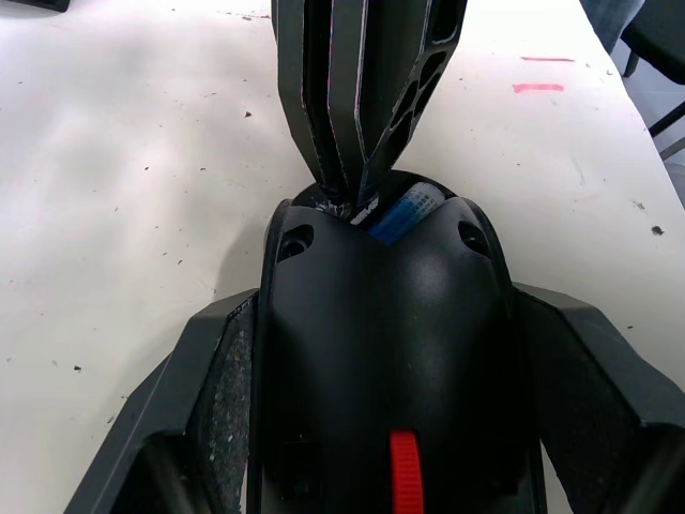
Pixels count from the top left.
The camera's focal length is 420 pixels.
<question>How far from the camera would you say point [530, 485] is? Give it in centimeters.</question>
<answer>7.5 cm</answer>
<question>I want to know how far point [102, 202] is from the camera. Give it in centimeters.</question>
<answer>13.5 cm</answer>
<question>I'd like to know the distance between point [102, 202] and the battery seen at [401, 212]. Give it in centimeters.</question>
<answer>9.7 cm</answer>
<question>Compute the depth of the battery seen at [401, 212] in camera coordinates. Give it in centimeters.</question>
<answer>10.6 cm</answer>
<question>Find the distance between point [27, 23] and point [186, 191]. Give it in centimeters.</question>
<answer>13.5 cm</answer>
